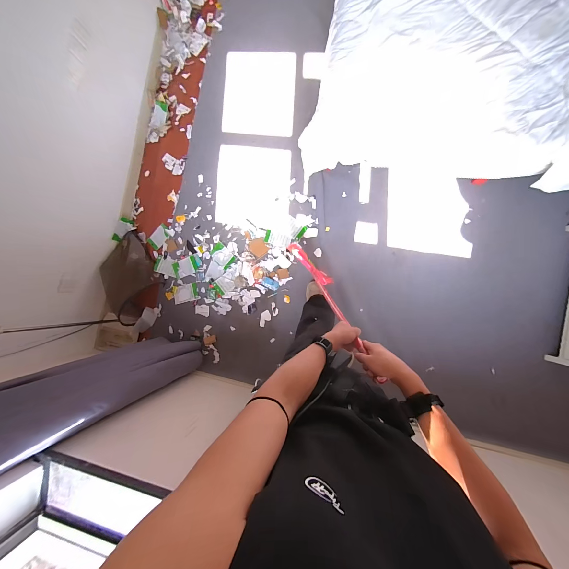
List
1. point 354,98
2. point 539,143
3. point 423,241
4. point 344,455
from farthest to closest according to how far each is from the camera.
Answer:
point 423,241, point 354,98, point 539,143, point 344,455

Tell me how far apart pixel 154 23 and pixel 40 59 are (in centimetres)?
90.0

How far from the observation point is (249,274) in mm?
1627

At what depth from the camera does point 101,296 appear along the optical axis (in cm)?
185.2

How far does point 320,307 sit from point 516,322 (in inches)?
43.16

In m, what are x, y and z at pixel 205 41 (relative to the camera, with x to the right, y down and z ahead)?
(-0.580, -1.795, 1.795)

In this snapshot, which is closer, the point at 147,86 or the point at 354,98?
the point at 354,98

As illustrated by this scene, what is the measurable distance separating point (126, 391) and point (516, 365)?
1980 mm

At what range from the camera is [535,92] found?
1091 millimetres

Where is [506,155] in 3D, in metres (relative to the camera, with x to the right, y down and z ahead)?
(1.104, -0.644, 1.211)

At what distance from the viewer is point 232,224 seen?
1.67 meters

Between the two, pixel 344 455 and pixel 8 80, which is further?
pixel 8 80

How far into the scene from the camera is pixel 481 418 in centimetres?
140.8

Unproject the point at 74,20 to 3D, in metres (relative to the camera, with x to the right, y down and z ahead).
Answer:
(-1.147, -1.445, 1.330)

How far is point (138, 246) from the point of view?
176.3 cm

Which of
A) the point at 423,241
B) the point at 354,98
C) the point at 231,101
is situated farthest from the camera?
the point at 231,101

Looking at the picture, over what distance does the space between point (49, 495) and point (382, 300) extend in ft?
5.31

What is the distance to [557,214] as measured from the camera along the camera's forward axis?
129.5 cm

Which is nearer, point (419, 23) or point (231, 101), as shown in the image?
point (419, 23)

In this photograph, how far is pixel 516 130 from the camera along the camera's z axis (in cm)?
104.5

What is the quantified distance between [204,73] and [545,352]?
2.78m

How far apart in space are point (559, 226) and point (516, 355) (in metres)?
0.75

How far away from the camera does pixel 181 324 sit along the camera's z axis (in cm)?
171.8
